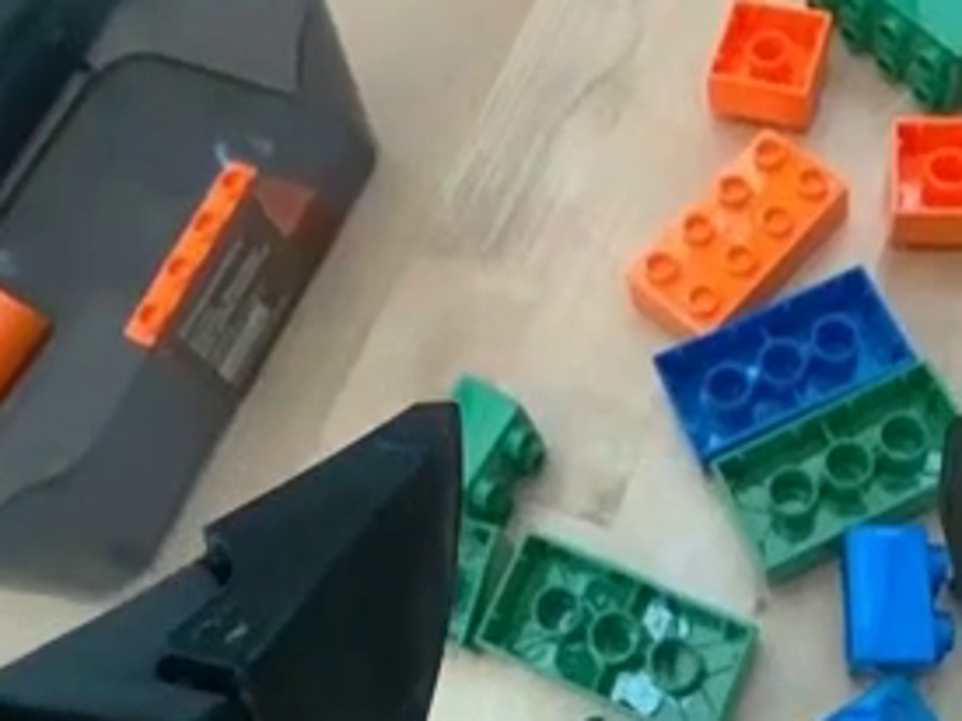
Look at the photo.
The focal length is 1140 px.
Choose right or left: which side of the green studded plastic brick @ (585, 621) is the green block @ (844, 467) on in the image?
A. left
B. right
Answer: B
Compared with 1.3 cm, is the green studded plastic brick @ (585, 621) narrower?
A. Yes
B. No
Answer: B
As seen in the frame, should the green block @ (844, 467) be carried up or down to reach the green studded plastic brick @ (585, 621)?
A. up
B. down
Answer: B
